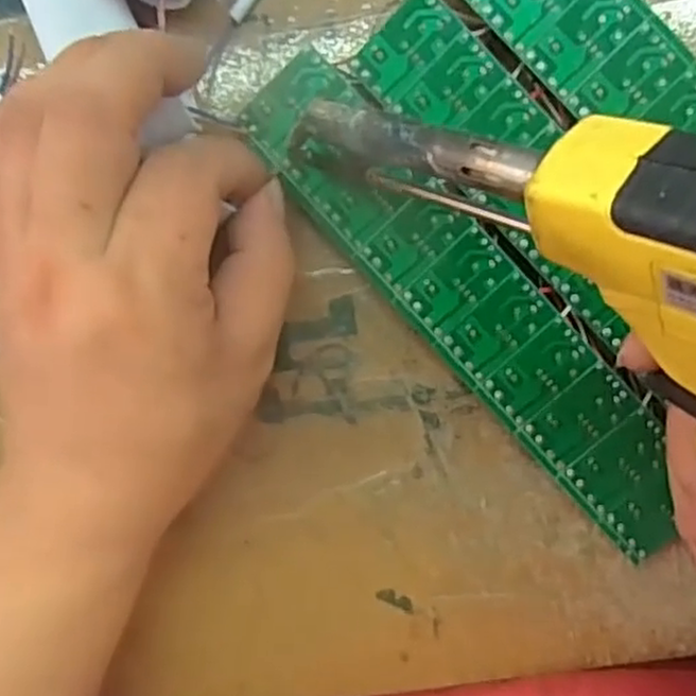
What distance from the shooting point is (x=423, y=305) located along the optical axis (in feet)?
0.860

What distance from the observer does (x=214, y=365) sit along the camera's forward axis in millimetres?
221

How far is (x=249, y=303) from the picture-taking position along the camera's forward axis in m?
0.234

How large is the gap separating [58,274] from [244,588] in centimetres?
14.0

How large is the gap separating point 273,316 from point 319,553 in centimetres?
9.4

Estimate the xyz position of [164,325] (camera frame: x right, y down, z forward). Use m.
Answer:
(-0.048, -0.006, 0.200)

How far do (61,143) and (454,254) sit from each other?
126 mm

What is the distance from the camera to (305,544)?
0.278 meters

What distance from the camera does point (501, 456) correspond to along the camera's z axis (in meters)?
0.274

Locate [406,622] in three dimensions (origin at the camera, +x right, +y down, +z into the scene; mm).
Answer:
(21, 100, 276)

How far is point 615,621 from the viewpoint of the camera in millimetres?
273

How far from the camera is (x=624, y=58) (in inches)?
9.74

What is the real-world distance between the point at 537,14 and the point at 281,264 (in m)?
0.116

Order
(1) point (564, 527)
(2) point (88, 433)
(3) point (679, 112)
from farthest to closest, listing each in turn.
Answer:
(1) point (564, 527), (3) point (679, 112), (2) point (88, 433)

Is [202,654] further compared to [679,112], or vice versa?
[202,654]

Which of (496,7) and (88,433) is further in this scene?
(496,7)

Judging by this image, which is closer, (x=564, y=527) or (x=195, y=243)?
(x=195, y=243)

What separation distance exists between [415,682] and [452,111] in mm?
202

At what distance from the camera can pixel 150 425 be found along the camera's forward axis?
21.0 cm

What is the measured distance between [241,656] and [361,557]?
58 millimetres

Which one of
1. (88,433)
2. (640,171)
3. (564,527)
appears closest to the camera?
(640,171)

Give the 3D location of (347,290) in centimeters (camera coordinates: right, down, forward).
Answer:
(0.0, -2.1, 27.4)

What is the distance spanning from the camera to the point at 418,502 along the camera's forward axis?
276 mm
